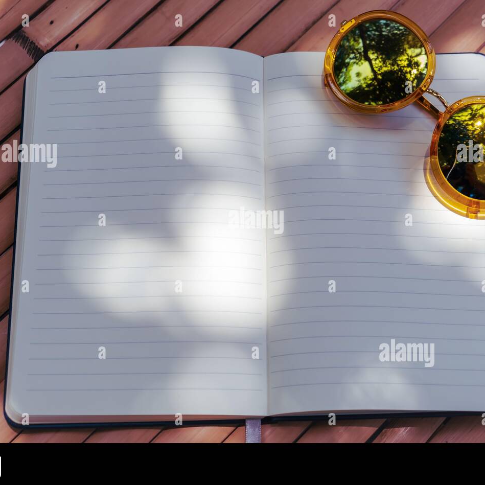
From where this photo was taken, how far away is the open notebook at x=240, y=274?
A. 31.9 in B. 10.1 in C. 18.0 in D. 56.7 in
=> C.
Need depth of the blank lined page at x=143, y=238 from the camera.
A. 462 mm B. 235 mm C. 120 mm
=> A.
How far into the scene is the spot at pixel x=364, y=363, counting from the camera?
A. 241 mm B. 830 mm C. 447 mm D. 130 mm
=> C.
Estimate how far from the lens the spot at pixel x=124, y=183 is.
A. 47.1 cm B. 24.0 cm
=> A.
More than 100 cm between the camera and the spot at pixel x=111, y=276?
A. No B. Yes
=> A.
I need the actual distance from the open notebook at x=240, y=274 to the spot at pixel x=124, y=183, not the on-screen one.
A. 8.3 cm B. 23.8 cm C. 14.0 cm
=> A.
